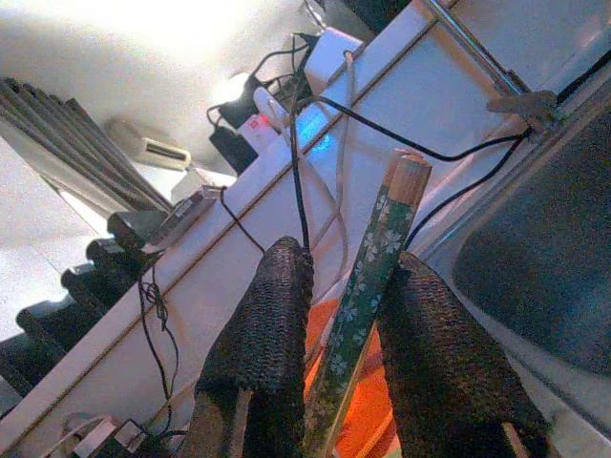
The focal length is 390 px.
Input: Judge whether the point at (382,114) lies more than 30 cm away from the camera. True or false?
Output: True
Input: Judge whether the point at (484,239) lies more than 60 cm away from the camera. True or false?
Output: False
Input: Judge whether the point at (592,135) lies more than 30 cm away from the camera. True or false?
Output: True
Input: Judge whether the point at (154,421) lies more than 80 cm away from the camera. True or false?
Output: False
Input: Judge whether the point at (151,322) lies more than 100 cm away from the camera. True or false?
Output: False
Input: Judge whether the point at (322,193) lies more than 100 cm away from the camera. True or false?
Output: False
